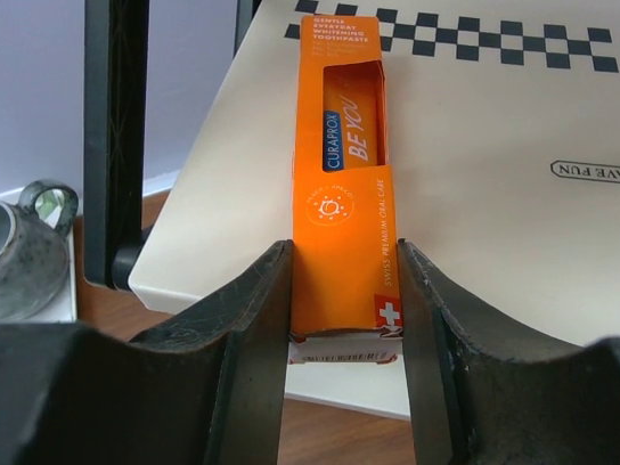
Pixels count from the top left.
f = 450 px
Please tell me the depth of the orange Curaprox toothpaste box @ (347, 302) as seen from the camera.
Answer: approximately 5.2 inches
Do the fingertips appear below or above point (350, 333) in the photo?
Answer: above
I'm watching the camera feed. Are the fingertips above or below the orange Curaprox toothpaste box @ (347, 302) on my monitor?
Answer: above
